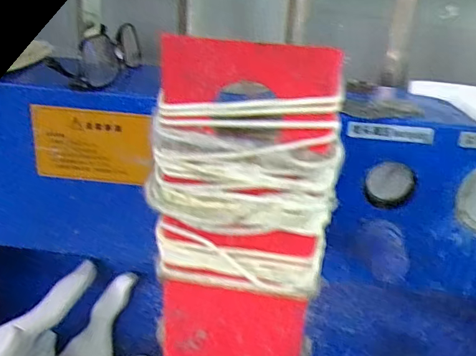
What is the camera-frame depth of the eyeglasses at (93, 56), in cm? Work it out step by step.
Edges: (59, 74), (133, 25)
Physical size across the line of sight ≈ 7.6 cm
Size in pixels = sqrt((133 - 59)^2 + (74 - 25)^2) = 89 px
Focal length ≈ 480 px
Depth = focal length * physical size / size in pixels = 480 * 7.6 / 89 = 41.0 cm
